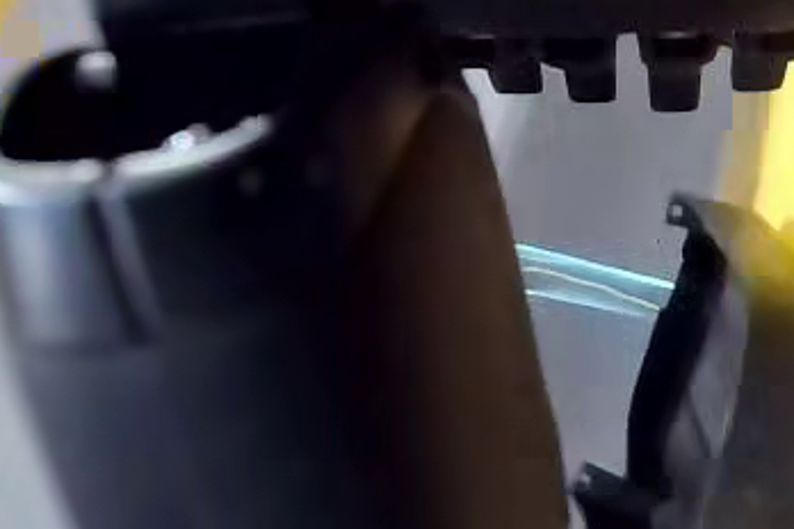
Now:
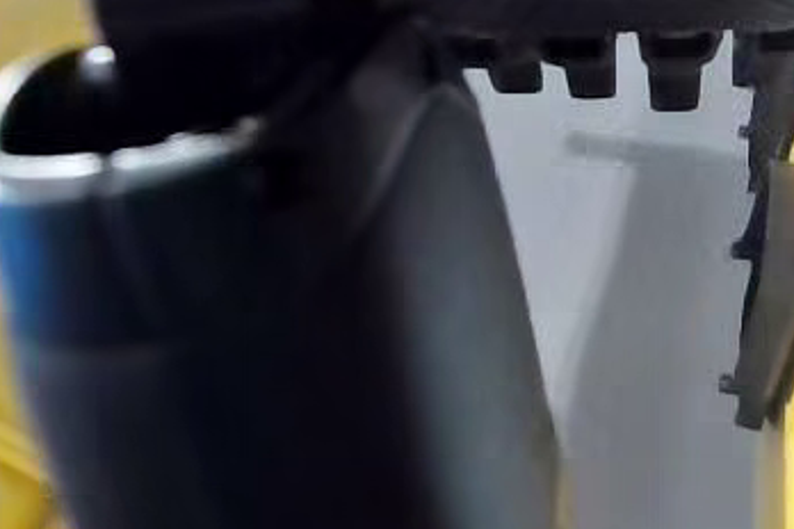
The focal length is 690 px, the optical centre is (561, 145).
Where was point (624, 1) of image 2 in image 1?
on the gripper
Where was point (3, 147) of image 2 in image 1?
on the gripper
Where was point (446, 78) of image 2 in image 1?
on the gripper
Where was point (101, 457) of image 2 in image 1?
on the gripper
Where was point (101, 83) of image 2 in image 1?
on the gripper
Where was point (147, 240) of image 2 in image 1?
on the gripper
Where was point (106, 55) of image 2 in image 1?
on the gripper
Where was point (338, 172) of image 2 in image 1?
on the gripper
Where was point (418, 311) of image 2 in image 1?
on the gripper
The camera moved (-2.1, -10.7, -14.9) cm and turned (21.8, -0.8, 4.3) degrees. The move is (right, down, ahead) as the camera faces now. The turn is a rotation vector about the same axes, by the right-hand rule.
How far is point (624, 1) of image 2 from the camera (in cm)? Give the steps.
In image 1: it moves with the camera, so can't triangulate
Depth ≈ 6.6 cm
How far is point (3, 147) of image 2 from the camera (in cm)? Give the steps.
In image 1: it moves with the camera, so can't triangulate
Depth ≈ 4.6 cm
